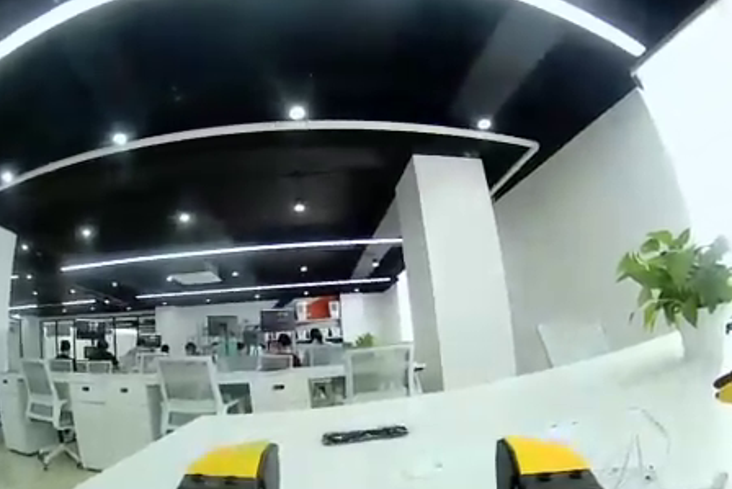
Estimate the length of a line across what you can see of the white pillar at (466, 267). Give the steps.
True size ~ 86.8 cm
Endpoints: (410, 275), (502, 263)
Size in pixels = sqrt((502 - 410)**2 + (275 - 263)**2) = 93 px
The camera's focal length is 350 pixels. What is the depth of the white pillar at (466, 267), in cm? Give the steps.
Depth = focal length * true size / size in pixels = 350 * 86.8 / 93 = 326.7 cm
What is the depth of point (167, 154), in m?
2.701
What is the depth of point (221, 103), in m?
2.311
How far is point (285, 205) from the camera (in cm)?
394.7
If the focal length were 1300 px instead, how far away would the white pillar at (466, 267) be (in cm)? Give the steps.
Depth = focal length * true size / size in pixels = 1300 * 86.8 / 93 = 1213.3 cm
